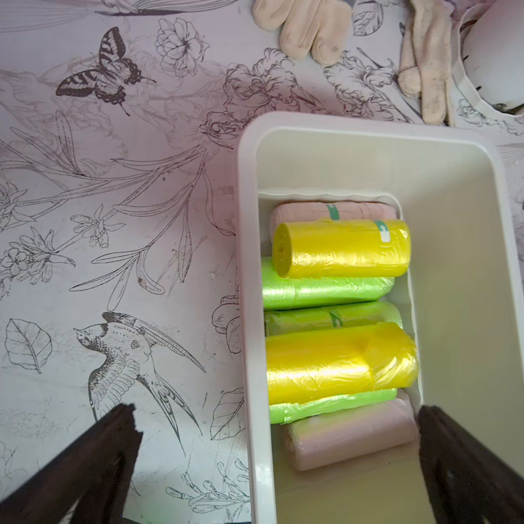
If your eyes travel up the frame, which of the yellow roll @ (323,248) or the pink roll @ (326,439) is the final one they meet?
A) the pink roll B) the yellow roll
B) the yellow roll
If the items were listed from top to bottom as they appear in the image, would the pink roll @ (326,439) come after the yellow roll @ (323,248)?
A) no B) yes
B) yes
